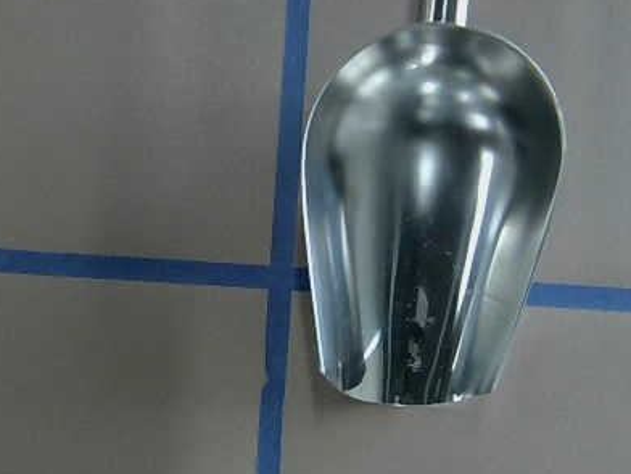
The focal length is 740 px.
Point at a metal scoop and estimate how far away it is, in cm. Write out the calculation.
Position in the image: (430, 244)
Edges: (303, 147), (562, 147)
Size in the image = 562 - 303 = 259 px
Physical size ~ 9.6 cm
Depth = focal length * physical size / size in the image = 740 * 9.6 / 259 = 27.4 cm
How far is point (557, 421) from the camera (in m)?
0.310
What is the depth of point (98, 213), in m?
0.314
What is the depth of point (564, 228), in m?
0.314
